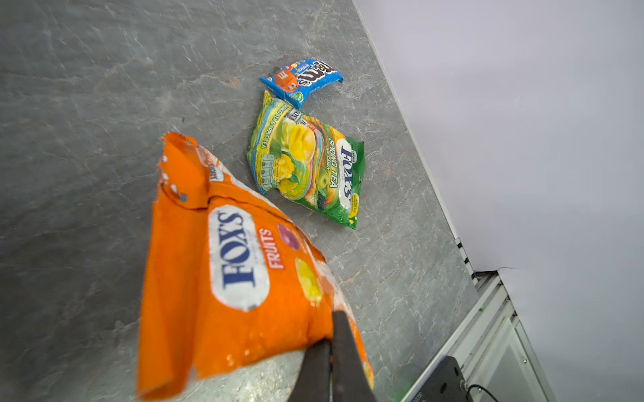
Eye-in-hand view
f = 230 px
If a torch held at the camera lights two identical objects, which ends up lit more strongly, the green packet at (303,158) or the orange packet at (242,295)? the orange packet
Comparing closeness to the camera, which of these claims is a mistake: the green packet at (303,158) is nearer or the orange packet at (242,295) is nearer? the green packet is nearer
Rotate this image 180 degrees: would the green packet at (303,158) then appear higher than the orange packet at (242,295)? no
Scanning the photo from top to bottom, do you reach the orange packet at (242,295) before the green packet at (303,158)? no
